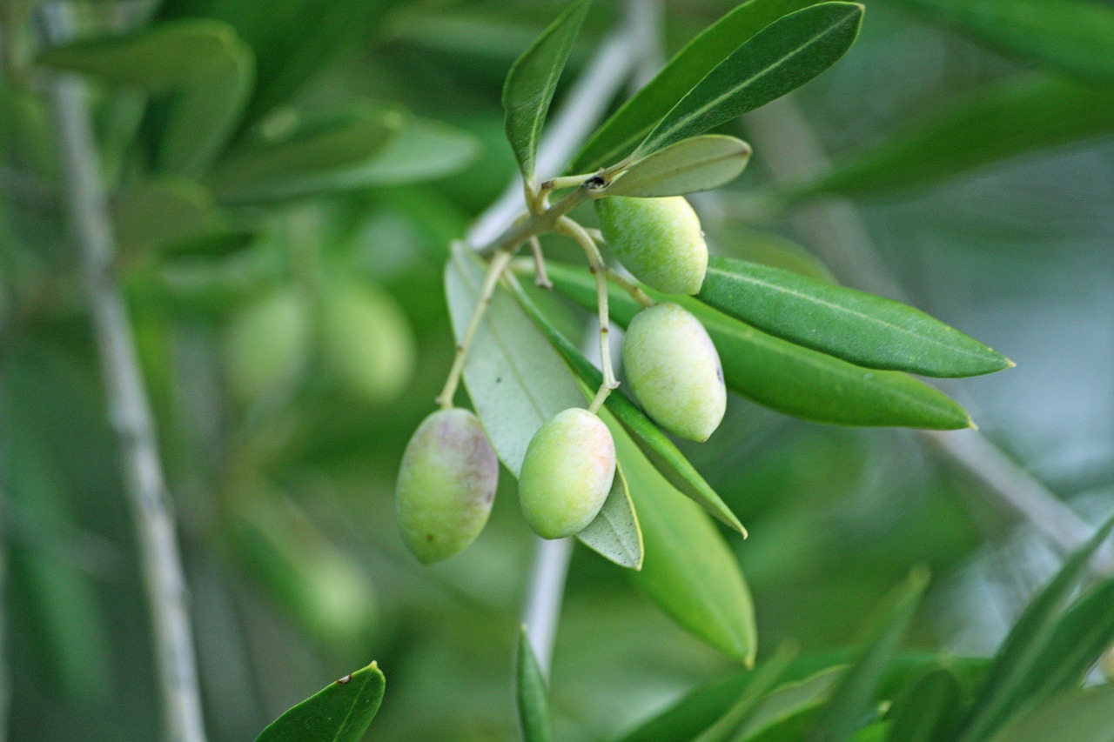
What's the depth to the narrow green leaf at pixel (795, 370) (centimetres)?
Answer:
21.5
What depth would a depth sensor at the camera report for the unripe olive at pixel (446, 484) (centimetres)?
Answer:
20.9
Estimate how far from the lens the thin stem at pixel (601, 306) is. Report lengths in centimetres.
Answer:
20.1
Please verify whether the lens is less than 50 cm from pixel (489, 374).
Answer:
yep
is the camera less than 10 cm away from the cluster of olives at pixel (578, 433)
Answer:
nope
